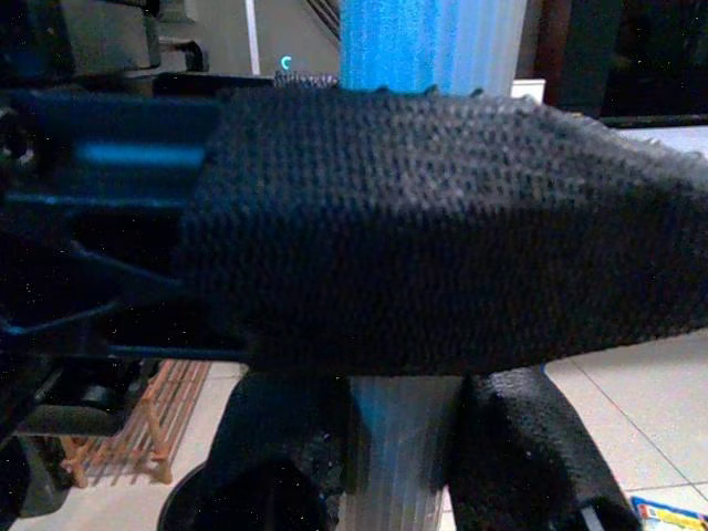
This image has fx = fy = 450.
Tell me how far it is between the spot at (54, 450) and the spot at (472, 431). (Unit: centimeters)

114.2 cm

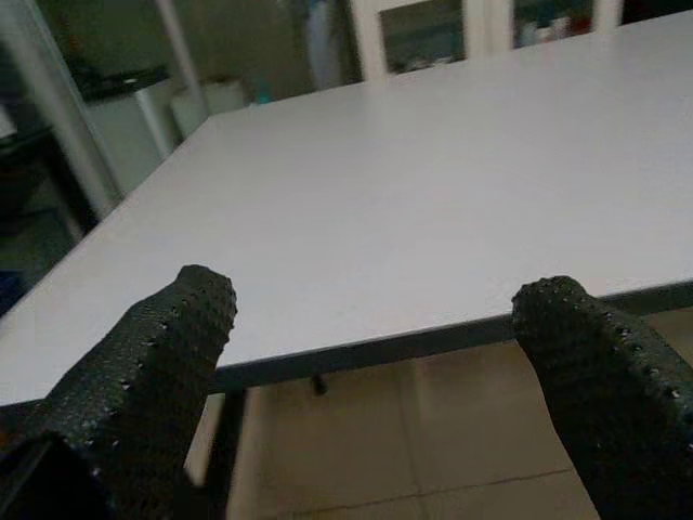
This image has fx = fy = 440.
Tell me how far it is between the spot at (679, 472) and the spot at (563, 301). (Unit: centimeters)

3.3 cm

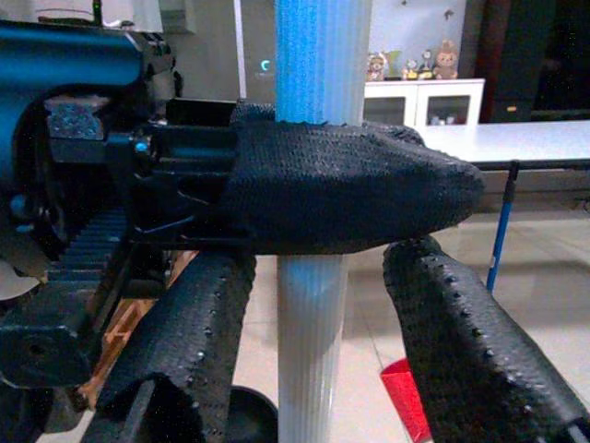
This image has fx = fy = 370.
Tell me how far it is between the spot at (227, 238) and the spot at (38, 339). (Unit: centimeters)

4.1 cm

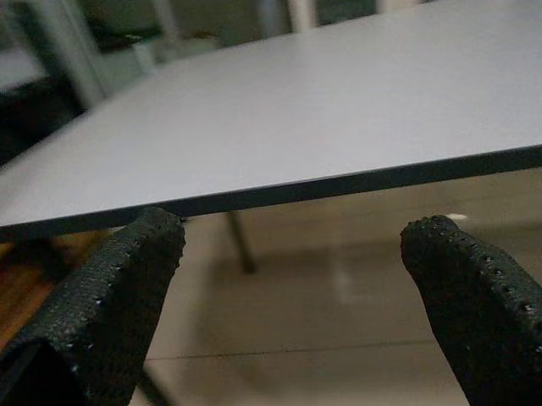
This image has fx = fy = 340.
Tell me how far it is between the spot at (139, 354) and the spot at (85, 359). (Unit: centimeters)

1.8 cm

